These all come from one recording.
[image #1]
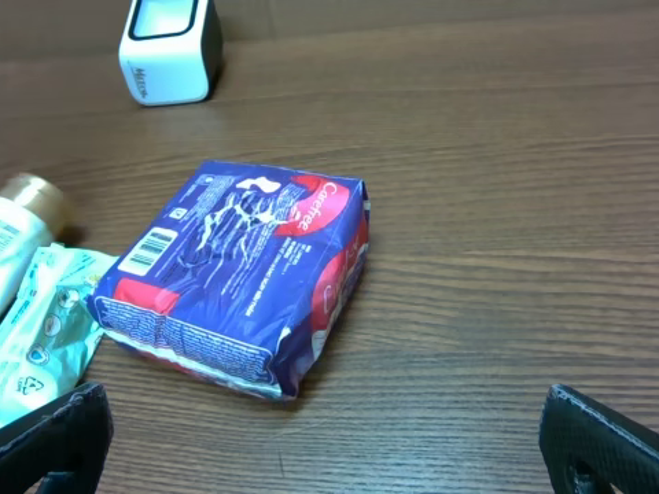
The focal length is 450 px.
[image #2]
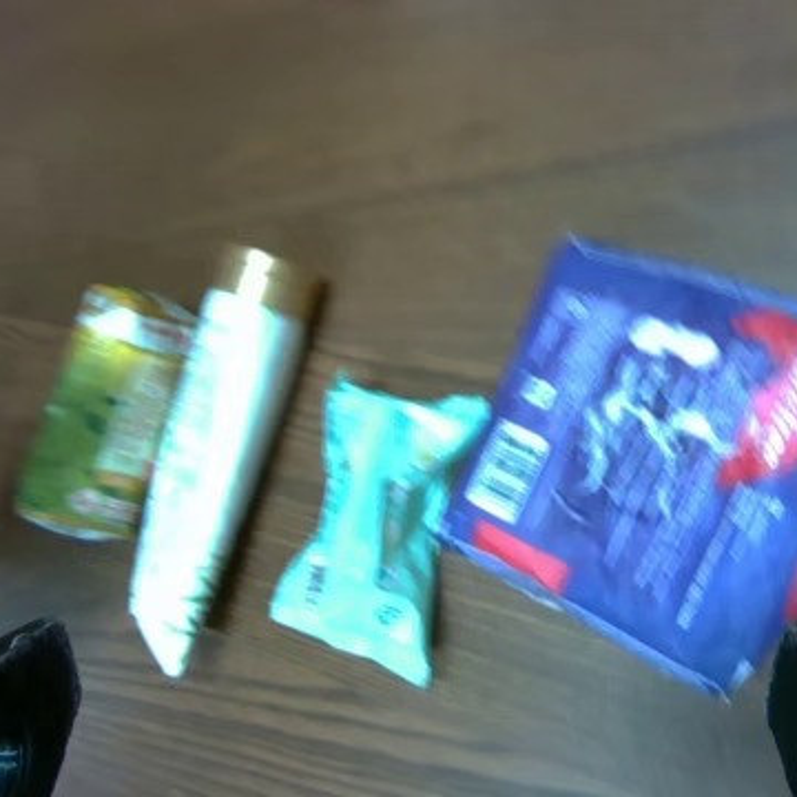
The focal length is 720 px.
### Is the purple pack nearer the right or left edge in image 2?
right

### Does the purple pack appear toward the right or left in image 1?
left

